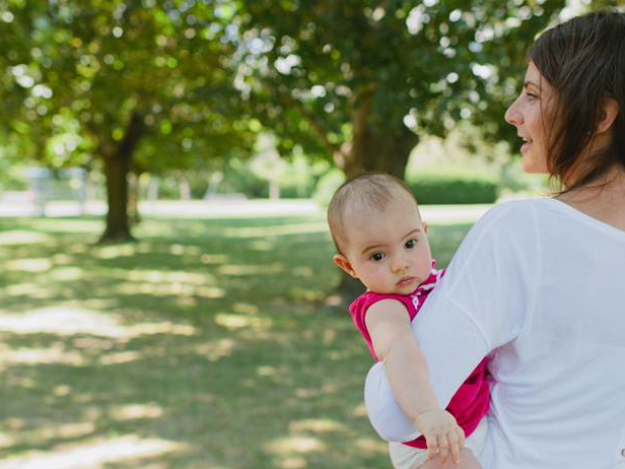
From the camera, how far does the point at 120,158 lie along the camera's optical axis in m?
21.1

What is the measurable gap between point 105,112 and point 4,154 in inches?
998

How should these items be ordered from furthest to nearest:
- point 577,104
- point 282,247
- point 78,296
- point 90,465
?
point 282,247, point 78,296, point 90,465, point 577,104

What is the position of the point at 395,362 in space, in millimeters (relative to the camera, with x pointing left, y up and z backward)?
(-162, -252, -1300)

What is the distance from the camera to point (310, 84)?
310 inches

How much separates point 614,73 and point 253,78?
8117mm

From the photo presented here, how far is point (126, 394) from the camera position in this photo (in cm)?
610

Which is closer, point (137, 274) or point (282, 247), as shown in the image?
point (137, 274)

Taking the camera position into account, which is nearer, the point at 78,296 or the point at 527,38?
the point at 527,38

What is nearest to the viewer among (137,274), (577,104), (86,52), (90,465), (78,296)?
(577,104)

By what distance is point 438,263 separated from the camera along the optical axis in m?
13.4

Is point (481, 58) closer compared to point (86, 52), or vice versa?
point (481, 58)

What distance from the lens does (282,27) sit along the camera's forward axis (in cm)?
722

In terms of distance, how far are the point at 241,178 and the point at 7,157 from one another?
3338 centimetres

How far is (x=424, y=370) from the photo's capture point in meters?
1.28

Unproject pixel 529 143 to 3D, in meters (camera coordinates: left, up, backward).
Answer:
(-0.49, 0.21, -1.49)

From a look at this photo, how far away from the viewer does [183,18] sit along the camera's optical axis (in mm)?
9385

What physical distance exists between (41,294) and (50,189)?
1919 inches

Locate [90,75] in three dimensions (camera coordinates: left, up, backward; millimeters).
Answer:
(4005, 2868, -11745)

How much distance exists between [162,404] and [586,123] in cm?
516

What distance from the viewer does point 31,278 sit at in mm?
13802

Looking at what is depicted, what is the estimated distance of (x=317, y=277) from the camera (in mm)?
13825

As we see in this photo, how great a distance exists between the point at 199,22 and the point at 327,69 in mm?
3697
